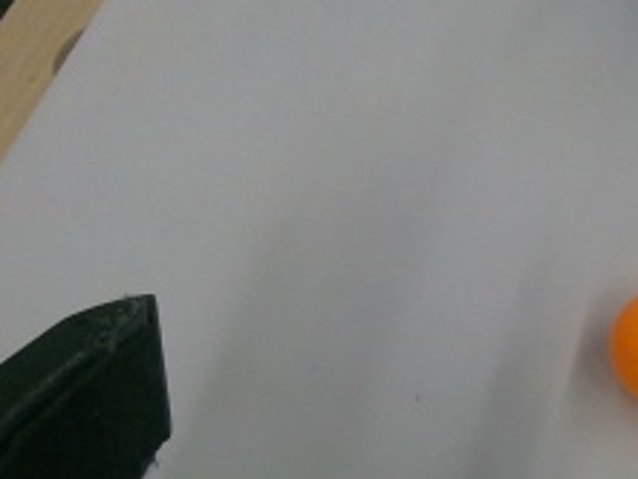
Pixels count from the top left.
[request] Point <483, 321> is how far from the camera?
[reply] Roughly 230 millimeters.
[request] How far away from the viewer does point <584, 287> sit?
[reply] Roughly 223 millimeters.
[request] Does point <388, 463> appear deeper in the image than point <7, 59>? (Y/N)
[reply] N.
